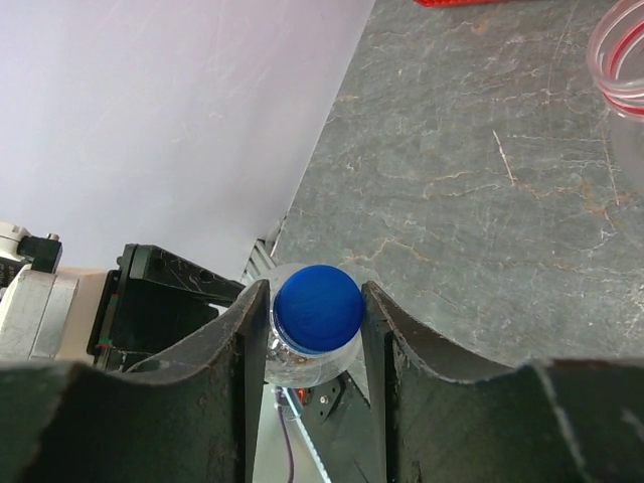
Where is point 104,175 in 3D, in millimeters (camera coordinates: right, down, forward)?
(-360, -112, 653)

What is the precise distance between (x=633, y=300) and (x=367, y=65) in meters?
0.489

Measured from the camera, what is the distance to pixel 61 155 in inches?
24.20

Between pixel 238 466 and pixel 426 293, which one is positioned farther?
pixel 426 293

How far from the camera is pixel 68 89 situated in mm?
580

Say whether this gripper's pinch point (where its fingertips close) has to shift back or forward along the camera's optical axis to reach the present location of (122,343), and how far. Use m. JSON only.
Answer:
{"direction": "forward", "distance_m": 0.073}

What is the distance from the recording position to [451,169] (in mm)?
434

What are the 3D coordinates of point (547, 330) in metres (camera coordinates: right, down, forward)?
(0.184, 0.071, 0.317)

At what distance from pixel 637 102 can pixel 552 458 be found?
0.113m

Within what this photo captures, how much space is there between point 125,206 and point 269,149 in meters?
0.277

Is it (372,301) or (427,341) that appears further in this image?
(372,301)

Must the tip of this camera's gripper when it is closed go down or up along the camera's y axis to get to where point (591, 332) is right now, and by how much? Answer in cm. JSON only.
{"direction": "down", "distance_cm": 4.9}

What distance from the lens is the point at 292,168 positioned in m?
0.787

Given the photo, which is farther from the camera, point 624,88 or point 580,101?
point 580,101

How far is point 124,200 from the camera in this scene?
0.683 m

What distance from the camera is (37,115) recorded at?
57.9cm

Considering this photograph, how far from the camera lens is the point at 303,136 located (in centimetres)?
76.4

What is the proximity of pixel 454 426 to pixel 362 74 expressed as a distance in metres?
0.639

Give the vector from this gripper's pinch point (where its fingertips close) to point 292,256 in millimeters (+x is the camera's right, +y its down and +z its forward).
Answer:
(-47, 5, 539)

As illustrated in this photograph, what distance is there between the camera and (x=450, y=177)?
0.433 m

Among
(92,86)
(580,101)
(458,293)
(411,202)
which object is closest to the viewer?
(580,101)

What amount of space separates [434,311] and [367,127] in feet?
0.981

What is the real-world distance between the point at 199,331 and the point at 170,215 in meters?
0.683

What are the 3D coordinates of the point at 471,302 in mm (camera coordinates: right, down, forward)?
(146, 57, 379)

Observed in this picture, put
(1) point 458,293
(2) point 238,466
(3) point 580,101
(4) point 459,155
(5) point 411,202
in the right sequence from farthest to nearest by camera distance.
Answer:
(5) point 411,202 → (4) point 459,155 → (1) point 458,293 → (3) point 580,101 → (2) point 238,466

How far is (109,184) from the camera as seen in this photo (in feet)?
2.171

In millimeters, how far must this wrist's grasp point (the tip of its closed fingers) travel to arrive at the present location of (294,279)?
17
